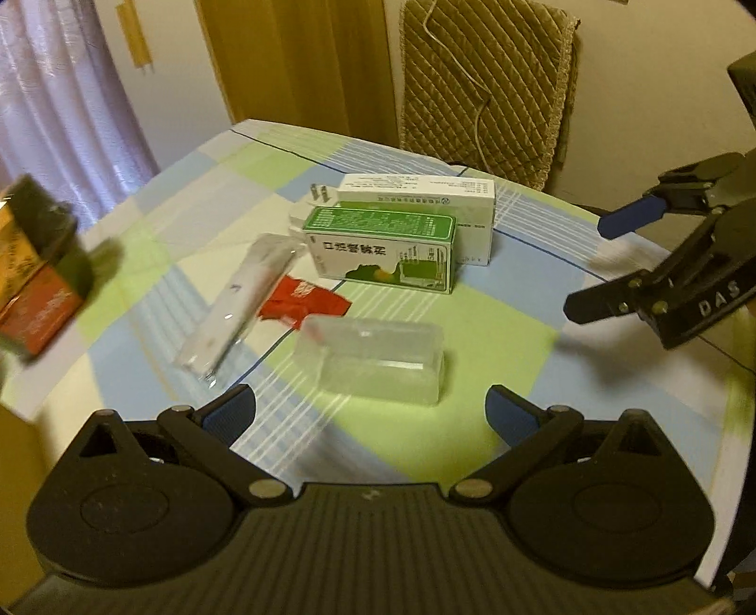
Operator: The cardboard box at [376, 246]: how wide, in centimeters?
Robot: 5.9 cm
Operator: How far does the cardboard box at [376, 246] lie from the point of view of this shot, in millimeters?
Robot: 254 mm
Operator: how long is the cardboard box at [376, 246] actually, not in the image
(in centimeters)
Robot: 11.0 cm
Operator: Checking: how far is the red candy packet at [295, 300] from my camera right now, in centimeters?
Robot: 27.3 cm
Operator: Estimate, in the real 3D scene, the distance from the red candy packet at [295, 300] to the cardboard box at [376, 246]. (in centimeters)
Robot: 7.7 cm
